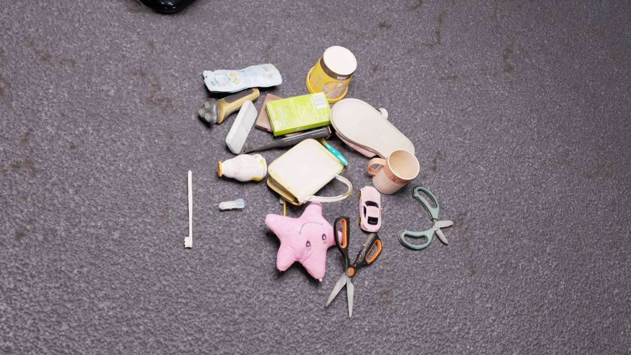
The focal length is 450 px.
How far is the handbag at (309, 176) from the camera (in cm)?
106.9
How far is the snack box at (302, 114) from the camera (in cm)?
113.4
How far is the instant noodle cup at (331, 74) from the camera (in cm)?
120.9
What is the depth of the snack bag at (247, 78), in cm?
115.1
